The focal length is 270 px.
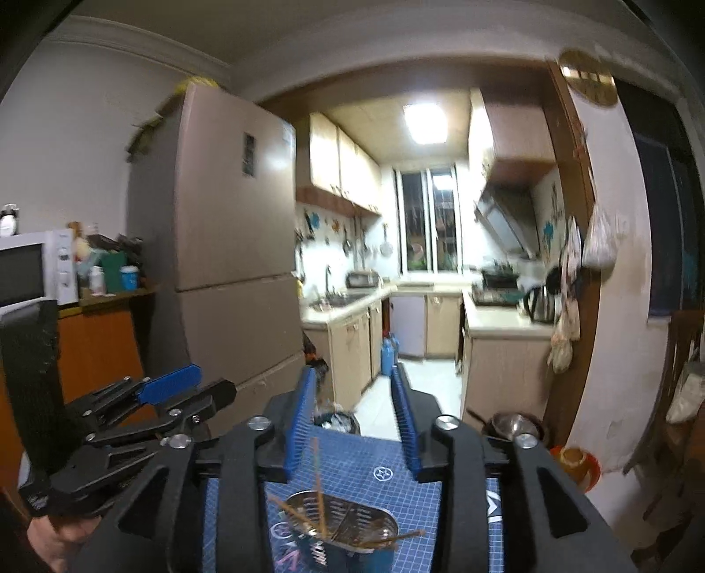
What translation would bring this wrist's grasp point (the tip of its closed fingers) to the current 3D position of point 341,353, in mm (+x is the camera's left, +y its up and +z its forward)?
(66, -314, 1630)

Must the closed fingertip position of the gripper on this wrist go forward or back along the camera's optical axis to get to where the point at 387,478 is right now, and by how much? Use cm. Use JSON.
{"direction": "forward", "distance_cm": 33.9}

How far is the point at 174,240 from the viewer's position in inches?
25.20

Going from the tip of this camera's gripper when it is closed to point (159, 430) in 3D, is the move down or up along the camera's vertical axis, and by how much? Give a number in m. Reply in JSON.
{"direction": "down", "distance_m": 0.032}

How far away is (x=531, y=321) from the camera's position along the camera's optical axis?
4.214ft

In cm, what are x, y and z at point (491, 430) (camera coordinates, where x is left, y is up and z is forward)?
(-69.9, -64.8, 111.2)

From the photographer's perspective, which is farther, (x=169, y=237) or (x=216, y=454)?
(x=169, y=237)

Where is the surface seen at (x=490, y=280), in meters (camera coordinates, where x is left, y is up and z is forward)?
(-1.002, 0.145, 1.784)

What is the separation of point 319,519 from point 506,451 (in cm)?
36.4

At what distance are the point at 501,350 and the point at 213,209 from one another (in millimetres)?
1402

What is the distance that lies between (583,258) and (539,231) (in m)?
0.90

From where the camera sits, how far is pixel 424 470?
64 millimetres

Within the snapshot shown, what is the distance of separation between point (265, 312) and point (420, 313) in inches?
82.82

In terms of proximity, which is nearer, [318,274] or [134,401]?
[134,401]

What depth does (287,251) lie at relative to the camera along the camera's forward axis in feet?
3.54

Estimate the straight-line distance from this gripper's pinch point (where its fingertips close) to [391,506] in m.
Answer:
0.43

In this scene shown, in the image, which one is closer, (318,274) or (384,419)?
(384,419)

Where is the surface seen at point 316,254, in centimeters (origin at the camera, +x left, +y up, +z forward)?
(32.9, 42.5, 252.5)

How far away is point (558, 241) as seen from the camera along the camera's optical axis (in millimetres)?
1178

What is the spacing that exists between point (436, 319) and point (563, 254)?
1846mm

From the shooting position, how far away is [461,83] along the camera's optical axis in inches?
38.48

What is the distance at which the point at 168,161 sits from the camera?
640 mm

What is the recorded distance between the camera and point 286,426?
0.08 meters

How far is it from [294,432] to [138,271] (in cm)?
94.8

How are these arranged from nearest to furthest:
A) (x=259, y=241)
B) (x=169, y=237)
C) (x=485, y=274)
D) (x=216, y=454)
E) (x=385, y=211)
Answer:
(x=216, y=454) < (x=169, y=237) < (x=259, y=241) < (x=485, y=274) < (x=385, y=211)

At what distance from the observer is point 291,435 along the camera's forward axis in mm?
75

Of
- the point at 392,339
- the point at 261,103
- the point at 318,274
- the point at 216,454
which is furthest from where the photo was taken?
the point at 392,339
